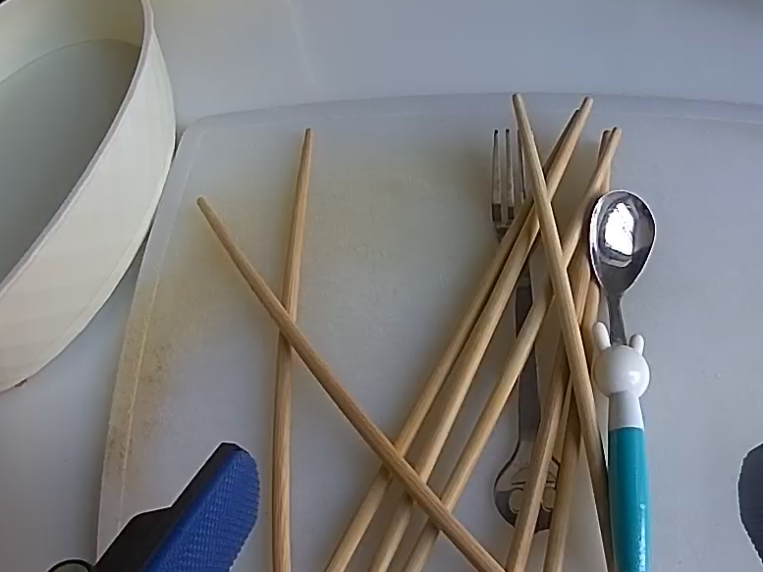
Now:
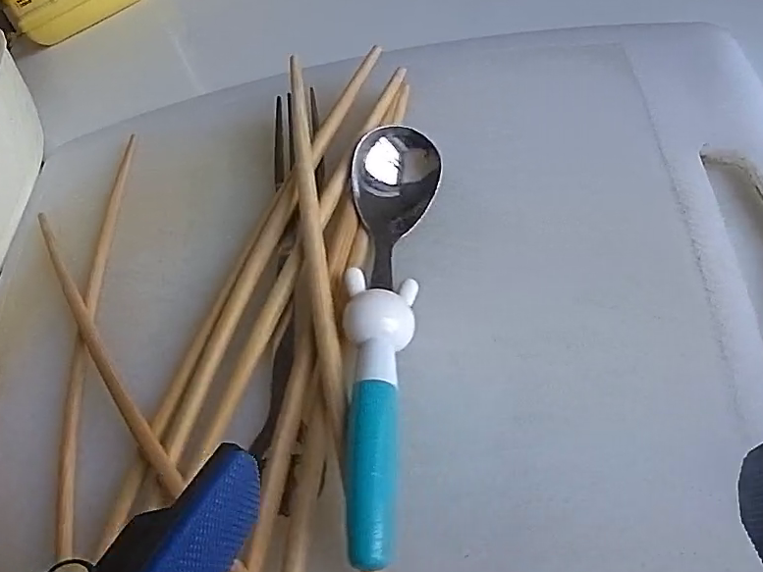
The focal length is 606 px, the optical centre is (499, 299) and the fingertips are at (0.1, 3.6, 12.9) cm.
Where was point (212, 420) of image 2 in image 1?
[463, 445]
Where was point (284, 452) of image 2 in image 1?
[543, 479]
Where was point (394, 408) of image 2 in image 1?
[643, 450]
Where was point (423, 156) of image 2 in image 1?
[647, 225]
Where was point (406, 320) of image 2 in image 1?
[644, 373]
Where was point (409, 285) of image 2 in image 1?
[637, 340]
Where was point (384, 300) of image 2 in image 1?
[628, 355]
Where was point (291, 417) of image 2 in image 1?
[548, 449]
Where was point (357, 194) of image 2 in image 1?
[598, 258]
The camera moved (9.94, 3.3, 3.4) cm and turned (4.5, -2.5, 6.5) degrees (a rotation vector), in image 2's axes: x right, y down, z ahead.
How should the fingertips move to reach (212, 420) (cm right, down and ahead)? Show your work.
In image 1: (463, 445)
Lens distortion: too large to triangulate
Estimated depth ≈ 18.0 cm
Right of the camera ≈ -9.4 cm
Down from the camera ≈ 4.0 cm
Offset = (right, down, depth) - fingertips = (-9.4, 4.0, 18.0) - (0.1, 3.6, 12.9) = (-9.5, 0.4, 5.1) cm
Between the fingers? no
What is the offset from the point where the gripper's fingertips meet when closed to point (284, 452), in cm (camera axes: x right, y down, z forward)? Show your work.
In image 1: (543, 479)
Lens distortion: large, but it mostly cancels out here
With the camera's turn undone = (543, 479) rotated by (-4.5, 2.5, -6.5) degrees = (595, 525)
Parallax in x = 595 - 284 = 311 px
Pixels from centre = 595 - 499 = 96 px
Depth = (focal length · move right - pixels from centre · move ahead) / parallax = (606 · 9.94 - 96 · 3.4) / 311 = (6023.64 - 326.4) / 311 = 5697.24 / 311 = 18.3 cm
Right of the camera ≈ -7.0 cm
Down from the camera ≈ 5.0 cm
Offset = (right, down, depth) - fingertips = (-7.0, 5.0, 18.3) - (0.1, 3.6, 12.9) = (-7.1, 1.4, 5.4) cm
Between the fingers? no
